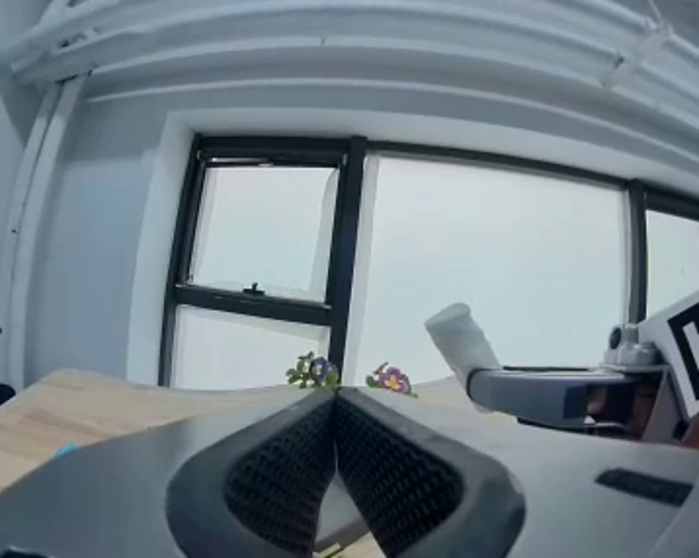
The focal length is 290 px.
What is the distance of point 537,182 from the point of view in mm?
1407

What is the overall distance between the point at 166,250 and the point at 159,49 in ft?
3.167

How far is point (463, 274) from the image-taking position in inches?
55.89

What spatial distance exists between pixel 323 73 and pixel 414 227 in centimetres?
84.7

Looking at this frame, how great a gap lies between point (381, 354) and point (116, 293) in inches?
51.22

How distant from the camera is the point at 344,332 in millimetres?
1358

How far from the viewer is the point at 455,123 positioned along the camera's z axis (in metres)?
1.132

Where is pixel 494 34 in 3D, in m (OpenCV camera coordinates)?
(0.539, -0.852, 0.791)

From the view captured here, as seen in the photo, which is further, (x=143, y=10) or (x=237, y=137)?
(x=237, y=137)

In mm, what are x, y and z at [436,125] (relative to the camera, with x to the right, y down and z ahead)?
(391, -665, 1171)

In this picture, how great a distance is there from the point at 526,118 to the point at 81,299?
2284 millimetres

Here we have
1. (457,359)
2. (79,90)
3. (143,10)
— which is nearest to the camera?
(457,359)

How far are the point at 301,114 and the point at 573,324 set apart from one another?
173.3cm

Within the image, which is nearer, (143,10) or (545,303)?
(143,10)

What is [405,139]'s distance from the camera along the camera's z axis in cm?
134.5

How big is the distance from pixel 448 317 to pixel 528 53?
124.8 centimetres

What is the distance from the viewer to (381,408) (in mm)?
92

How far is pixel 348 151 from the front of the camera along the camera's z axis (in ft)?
4.500

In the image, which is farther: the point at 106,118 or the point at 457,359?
the point at 106,118

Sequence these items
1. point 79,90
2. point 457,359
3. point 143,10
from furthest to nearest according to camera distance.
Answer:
point 79,90 → point 143,10 → point 457,359

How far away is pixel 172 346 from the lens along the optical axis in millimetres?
1411

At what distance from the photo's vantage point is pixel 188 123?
1.282 m

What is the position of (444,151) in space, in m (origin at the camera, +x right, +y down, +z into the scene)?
(0.489, -0.640, 1.382)
